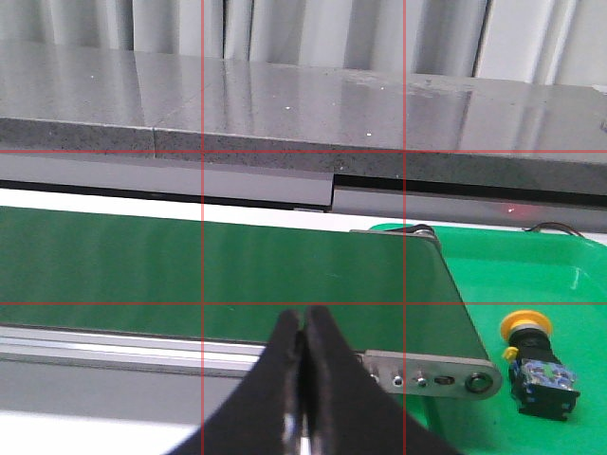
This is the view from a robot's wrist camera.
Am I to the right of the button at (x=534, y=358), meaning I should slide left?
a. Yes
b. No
b. No

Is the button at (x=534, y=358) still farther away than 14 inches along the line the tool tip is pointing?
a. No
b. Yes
a. No

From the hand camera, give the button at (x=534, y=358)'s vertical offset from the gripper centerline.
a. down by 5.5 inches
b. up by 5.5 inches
a. down by 5.5 inches

